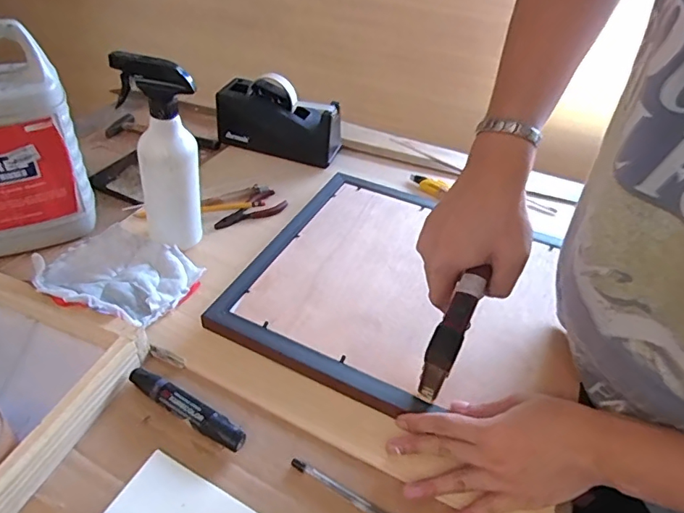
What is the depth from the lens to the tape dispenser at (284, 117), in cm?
82.1
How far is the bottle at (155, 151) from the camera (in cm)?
58.3
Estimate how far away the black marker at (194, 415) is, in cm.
46.7
